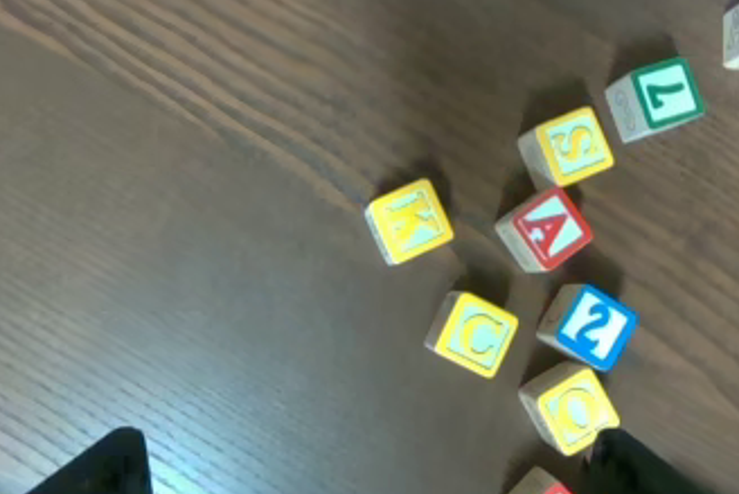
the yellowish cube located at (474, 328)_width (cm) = 3
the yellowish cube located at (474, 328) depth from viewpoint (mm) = 327
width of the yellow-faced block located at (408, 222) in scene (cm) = 3
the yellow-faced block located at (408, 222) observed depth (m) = 0.33
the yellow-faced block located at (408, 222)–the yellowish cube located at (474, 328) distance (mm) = 55
